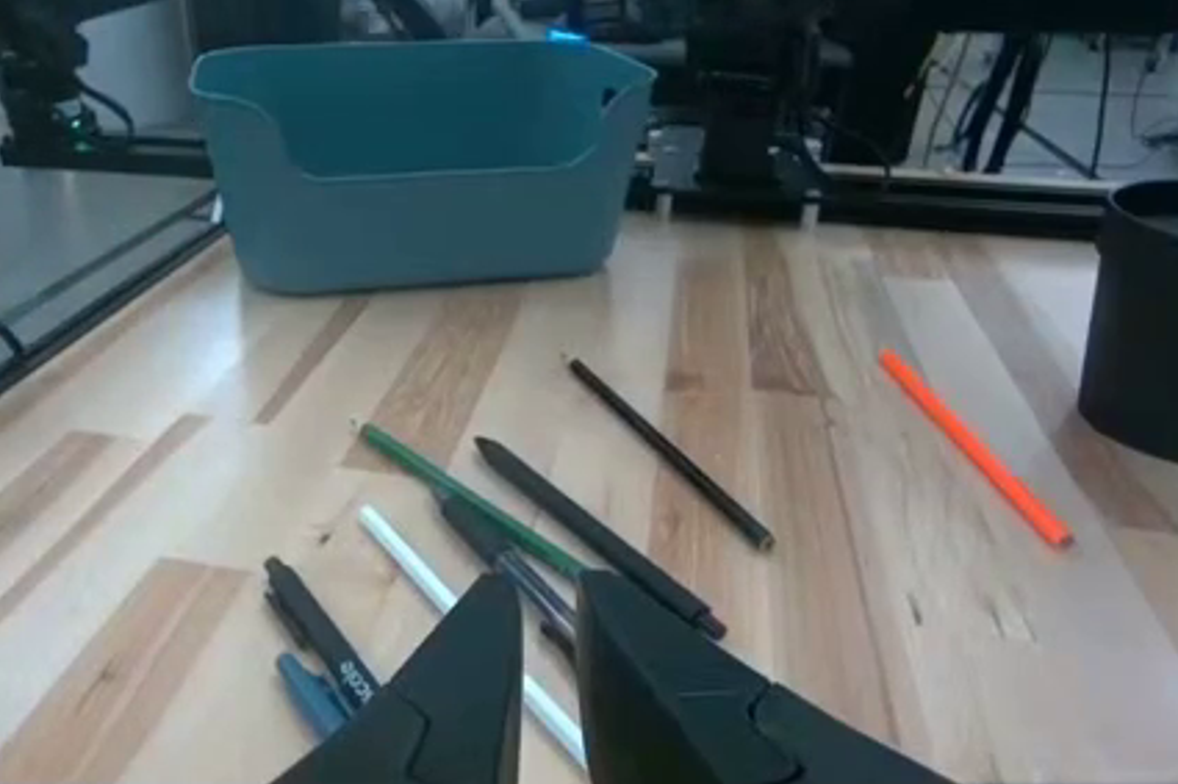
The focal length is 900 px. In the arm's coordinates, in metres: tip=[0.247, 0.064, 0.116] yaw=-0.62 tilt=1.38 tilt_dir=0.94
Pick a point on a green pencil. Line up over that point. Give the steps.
Green pencil: at (386, 444)
Spot straight below the gripper: below the image
Gap right in the image ≈ -0.037 m
Gap up in the image ≈ 0.256 m
Image right, in the arm's axes = (cos(yaw), sin(yaw)) = (cos(-0.62), sin(-0.62)) = (0.814, -0.581)
Image up, in the arm's axes = (-sin(yaw), cos(yaw)) = (0.581, 0.814)
Move = gap right · image right + gap up · image up = -0.037 · (0.814, -0.581) + 0.256 · (0.581, 0.814) = (0.119, 0.230) m
Goal = tip + move = (0.247, 0.064) + (0.119, 0.230) = (0.366, 0.294) m
Length of the move = √(0.119² + 0.230²) = 0.259 m
Lined up to begin with (within 0.02 m)? 0.259 ≥ 0.02, so no
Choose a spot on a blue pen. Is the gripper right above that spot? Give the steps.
Blue pen: at (311, 693)
Spot straight below the gripper: below the image
Gap right in the image ≈ -0.049 m
Gap up in the image ≈ 0.108 m
Image right, in the arm's axes = (cos(yaw), sin(yaw)) = (cos(-0.62), sin(-0.62)) = (0.814, -0.581)
Image up, in the arm's axes = (-sin(yaw), cos(yaw)) = (0.581, 0.814)
Move = gap right · image right + gap up · image up = -0.049 · (0.814, -0.581) + 0.108 · (0.581, 0.814) = (0.023, 0.116) m
Goal = tip + move = (0.247, 0.064) + (0.023, 0.116) = (0.270, 0.180) m
Length of the move = √(0.023² + 0.116²) = 0.118 m
Lined up (within 0.02 m)? 0.118 ≥ 0.02, so no
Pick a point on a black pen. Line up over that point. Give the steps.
Black pen: at (311, 627)
Spot straight below the gripper: below the image
Gap right in the image ≈ -0.053 m
Gap up in the image ≈ 0.138 m
Image right, in the arm's axes = (cos(yaw), sin(yaw)) = (cos(-0.62), sin(-0.62)) = (0.814, -0.581)
Image up, in the arm's axes = (-sin(yaw), cos(yaw)) = (0.581, 0.814)
Move = gap right · image right + gap up · image up = -0.053 · (0.814, -0.581) + 0.138 · (0.581, 0.814) = (0.037, 0.143) m
Goal = tip + move = (0.247, 0.064) + (0.037, 0.143) = (0.284, 0.207) m
Length of the move = √(0.037² + 0.143²) = 0.148 m
Lined up to begin with (within 0.02 m)? 0.148 ≥ 0.02, so no
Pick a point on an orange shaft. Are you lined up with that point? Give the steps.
Orange shaft: at (1026, 502)
Spot straight below the gripper: below the image
Gap right in the image ≈ 0.225 m
Gap up in the image ≈ 0.215 m
Image right, in the arm's axes = (cos(yaw), sin(yaw)) = (cos(-0.62), sin(-0.62)) = (0.814, -0.581)
Image up, in the arm's axes = (-sin(yaw), cos(yaw)) = (0.581, 0.814)
Move = gap right · image right + gap up · image up = 0.225 · (0.814, -0.581) + 0.215 · (0.581, 0.814) = (0.308, 0.044) m
Goal = tip + move = (0.247, 0.064) + (0.308, 0.044) = (0.555, 0.108) m
Length of the move = √(0.308² + 0.044²) = 0.311 m
Lined up (within 0.02 m)? 0.311 ≥ 0.02, so no
